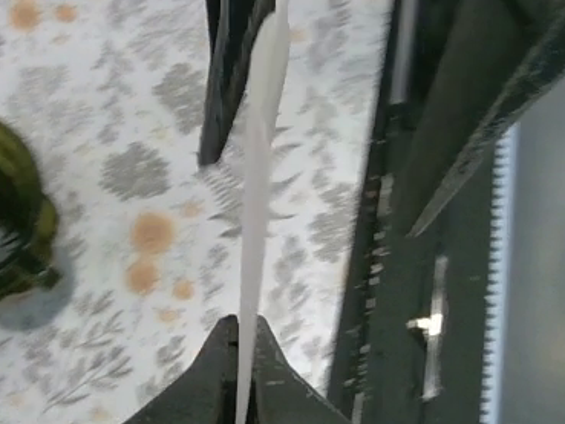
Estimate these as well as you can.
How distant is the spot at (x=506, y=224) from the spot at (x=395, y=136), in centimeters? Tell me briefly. Between the spot at (x=395, y=136) and the spot at (x=506, y=224), the distance is 13.6 cm.
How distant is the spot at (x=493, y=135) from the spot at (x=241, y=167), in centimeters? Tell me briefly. Between the spot at (x=241, y=167) and the spot at (x=493, y=135), the distance is 43.8 cm.
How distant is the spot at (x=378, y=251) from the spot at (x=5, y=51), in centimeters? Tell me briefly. Between the spot at (x=5, y=51) and the spot at (x=378, y=251), the distance is 39.8 cm.
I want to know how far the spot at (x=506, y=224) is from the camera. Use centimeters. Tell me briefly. In this image, the depth of the spot at (x=506, y=224) is roughly 59.2 cm.
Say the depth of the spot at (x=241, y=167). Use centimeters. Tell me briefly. The spot at (x=241, y=167) appears at a camera distance of 56.5 cm.
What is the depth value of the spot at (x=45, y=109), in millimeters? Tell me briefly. The spot at (x=45, y=109) has a depth from the camera of 549 mm.
